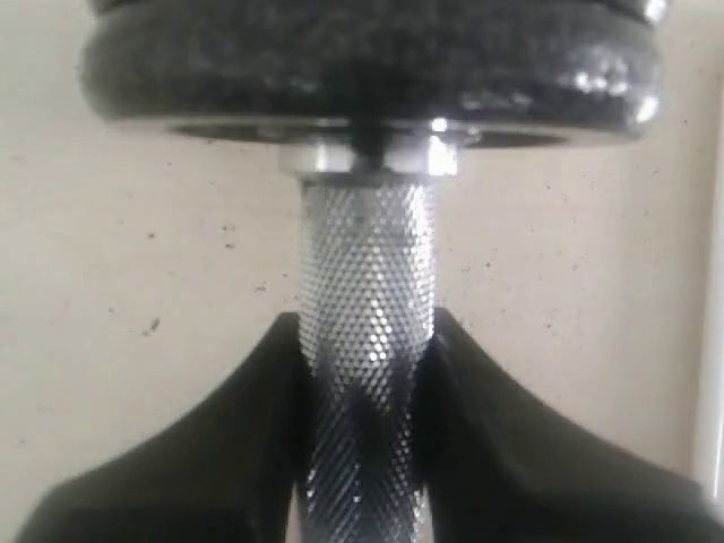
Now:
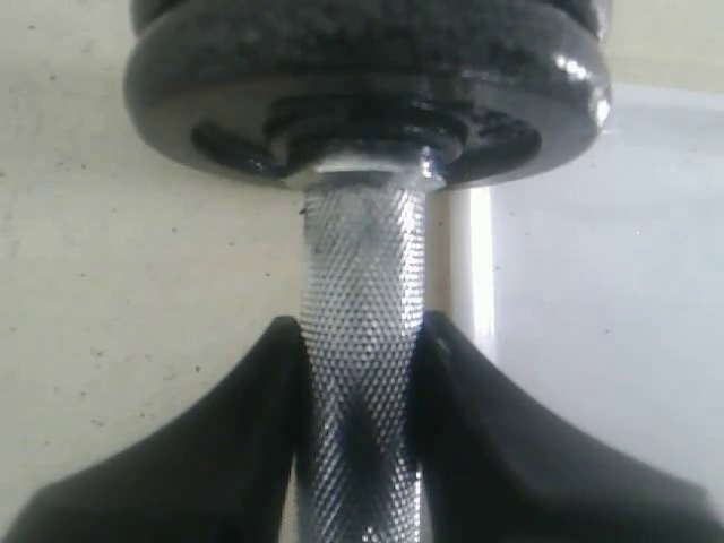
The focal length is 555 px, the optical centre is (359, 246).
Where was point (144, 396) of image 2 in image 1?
[445, 291]
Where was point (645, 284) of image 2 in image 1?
out of view
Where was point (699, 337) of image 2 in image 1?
out of view
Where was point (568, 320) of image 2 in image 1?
out of view
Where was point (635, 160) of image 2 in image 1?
out of view
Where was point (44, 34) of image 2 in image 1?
out of view
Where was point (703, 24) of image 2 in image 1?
out of view
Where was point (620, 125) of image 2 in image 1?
out of view
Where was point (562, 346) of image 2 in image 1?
out of view
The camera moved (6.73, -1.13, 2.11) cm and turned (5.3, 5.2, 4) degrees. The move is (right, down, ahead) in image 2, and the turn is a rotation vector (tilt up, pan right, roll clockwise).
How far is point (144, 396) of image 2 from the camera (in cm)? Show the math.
Same point in image 1: (445, 291)
Lens distortion: small
With the camera's turn undone = (445, 291) rotated by (-5.3, -5.2, -4) degrees = (399, 338)
Parallax in x = 399 - 144 = 255 px
Pixels from centre = 399 - 359 = 40 px
Depth = (focal length · move right - pixels from centre · move ahead) / parallax = (555 · 6.73 - 40 · 2.11) / 255 = (3735.15 - 84.4) / 255 = 3650.75 / 255 = 14.3 cm
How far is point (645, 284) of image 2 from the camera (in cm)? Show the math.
Same point in image 1: out of view, so can't triangulate
Depth by eye ≈ 20.2 cm
